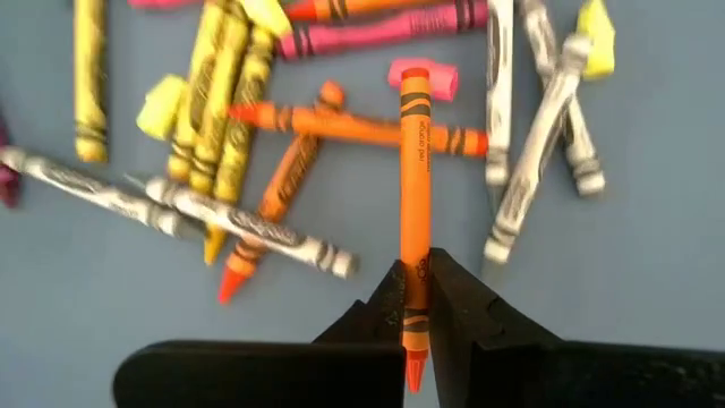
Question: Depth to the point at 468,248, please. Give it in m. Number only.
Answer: 0.137

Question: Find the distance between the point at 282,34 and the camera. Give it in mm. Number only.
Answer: 137

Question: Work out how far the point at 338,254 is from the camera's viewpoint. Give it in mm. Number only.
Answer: 124

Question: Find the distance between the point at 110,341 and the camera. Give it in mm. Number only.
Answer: 146

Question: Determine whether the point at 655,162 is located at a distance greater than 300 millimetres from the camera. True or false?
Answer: false

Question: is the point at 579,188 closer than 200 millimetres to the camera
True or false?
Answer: true

